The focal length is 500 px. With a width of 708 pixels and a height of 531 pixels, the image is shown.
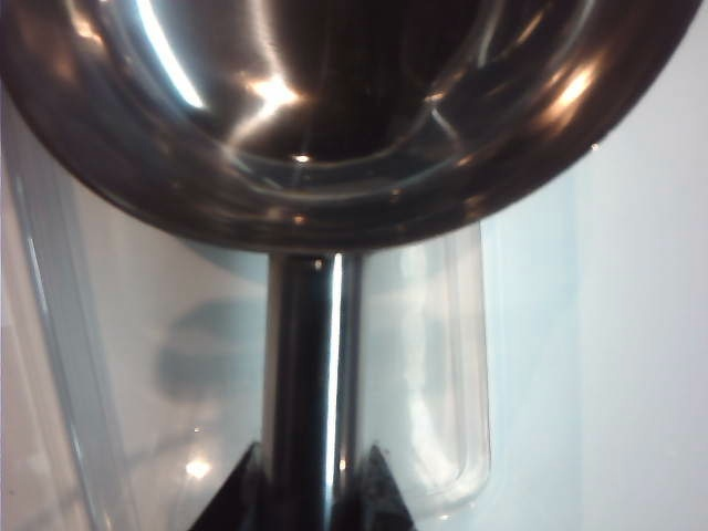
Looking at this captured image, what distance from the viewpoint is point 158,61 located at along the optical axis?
113 mm

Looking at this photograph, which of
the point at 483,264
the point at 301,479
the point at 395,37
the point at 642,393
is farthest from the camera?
the point at 642,393

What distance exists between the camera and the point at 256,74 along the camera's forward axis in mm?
119

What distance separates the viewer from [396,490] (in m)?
0.085

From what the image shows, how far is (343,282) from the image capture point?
0.093m

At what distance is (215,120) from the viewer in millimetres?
116

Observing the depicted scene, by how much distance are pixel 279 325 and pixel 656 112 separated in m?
0.139

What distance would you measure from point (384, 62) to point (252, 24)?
0.104 ft

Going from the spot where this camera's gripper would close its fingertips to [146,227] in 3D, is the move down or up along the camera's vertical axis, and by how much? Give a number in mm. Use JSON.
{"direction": "up", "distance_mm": 47}

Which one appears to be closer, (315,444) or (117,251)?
(315,444)

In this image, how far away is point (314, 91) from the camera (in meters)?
0.121

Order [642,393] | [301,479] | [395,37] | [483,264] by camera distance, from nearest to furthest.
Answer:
[301,479]
[395,37]
[483,264]
[642,393]

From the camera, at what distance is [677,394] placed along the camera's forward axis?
0.177 metres

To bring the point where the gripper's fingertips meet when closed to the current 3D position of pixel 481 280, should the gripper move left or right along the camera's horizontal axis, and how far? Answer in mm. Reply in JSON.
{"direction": "right", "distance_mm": 46}

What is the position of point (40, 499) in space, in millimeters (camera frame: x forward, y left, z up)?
(137, 87, -64)

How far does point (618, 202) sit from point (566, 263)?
2.5 cm

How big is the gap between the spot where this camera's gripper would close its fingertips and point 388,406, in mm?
61

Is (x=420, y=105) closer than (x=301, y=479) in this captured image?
No

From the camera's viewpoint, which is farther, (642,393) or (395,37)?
(642,393)

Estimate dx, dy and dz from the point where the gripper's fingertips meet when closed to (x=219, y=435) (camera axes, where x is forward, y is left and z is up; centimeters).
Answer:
(4.9, 3.1, -1.2)

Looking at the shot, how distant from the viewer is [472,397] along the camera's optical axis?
160 millimetres

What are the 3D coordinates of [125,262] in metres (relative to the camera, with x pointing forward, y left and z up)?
(0.132, 0.061, 0.000)

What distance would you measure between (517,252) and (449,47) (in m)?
0.066

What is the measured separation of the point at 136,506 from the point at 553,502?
5.26 inches

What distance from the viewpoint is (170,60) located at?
0.373 ft

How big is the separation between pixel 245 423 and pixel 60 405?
49 mm

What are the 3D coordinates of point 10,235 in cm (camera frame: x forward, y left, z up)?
(12.5, 8.7, 0.7)
